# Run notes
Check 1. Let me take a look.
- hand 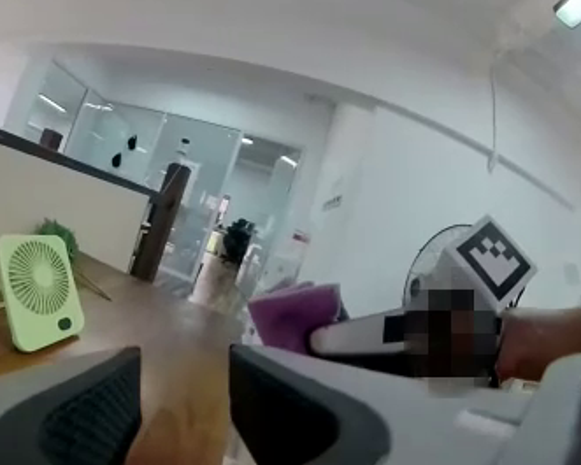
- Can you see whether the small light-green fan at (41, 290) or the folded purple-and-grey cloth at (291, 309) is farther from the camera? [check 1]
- That's the small light-green fan.
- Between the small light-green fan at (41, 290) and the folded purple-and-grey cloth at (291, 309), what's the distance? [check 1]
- Close to 1 ft.
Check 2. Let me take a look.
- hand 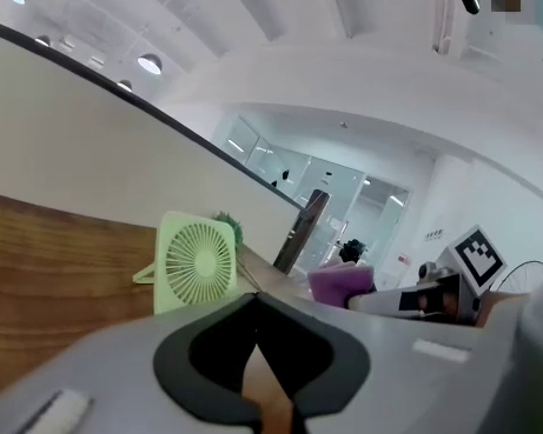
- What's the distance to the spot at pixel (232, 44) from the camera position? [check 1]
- Depth: 6 ft.
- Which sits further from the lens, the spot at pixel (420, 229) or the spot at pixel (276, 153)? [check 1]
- The spot at pixel (276, 153) is further.
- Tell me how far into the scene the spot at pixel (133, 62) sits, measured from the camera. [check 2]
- The depth is 9 ft.
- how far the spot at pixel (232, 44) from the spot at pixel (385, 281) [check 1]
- Straight line: 7 ft.
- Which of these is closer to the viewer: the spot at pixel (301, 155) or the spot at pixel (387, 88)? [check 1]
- The spot at pixel (387, 88) is nearer the lens.
